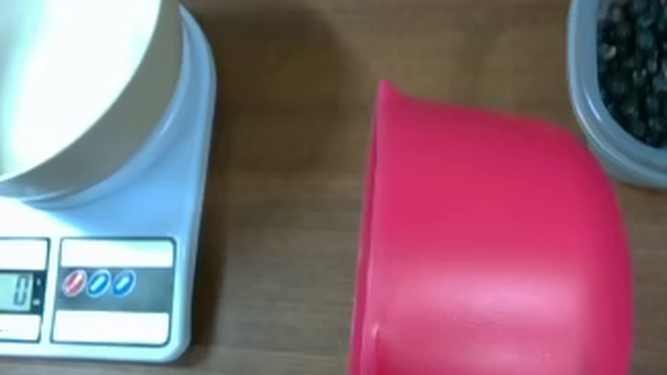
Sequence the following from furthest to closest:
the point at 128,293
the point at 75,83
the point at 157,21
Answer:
the point at 75,83
the point at 128,293
the point at 157,21

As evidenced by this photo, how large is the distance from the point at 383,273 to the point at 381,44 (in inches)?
11.62

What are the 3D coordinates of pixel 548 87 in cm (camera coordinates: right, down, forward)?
(11.5, -5.3, 35.3)

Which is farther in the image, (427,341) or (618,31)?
(618,31)

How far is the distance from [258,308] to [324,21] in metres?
0.170

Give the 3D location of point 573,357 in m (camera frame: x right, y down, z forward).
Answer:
(0.039, 0.027, 0.106)

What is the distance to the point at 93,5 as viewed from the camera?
1.233 ft

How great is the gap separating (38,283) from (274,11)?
0.204 meters

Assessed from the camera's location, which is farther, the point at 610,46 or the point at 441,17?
the point at 441,17

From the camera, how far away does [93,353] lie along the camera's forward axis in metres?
0.345

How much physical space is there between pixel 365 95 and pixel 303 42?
0.053 metres

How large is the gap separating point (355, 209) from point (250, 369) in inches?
3.86

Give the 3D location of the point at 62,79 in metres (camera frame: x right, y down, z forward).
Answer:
(-0.149, -0.060, 0.375)

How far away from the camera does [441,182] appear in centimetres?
11.2

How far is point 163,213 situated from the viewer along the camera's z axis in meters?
0.353

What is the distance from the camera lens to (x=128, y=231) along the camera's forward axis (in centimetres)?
35.4

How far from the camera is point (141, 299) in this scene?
345 mm

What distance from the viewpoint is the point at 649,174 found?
10.02 inches

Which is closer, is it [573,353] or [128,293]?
[573,353]

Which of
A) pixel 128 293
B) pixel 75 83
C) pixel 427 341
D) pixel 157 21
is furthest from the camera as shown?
pixel 75 83

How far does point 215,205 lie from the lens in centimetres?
37.4

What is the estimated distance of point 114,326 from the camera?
0.345 metres

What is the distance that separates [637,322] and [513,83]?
0.451 feet
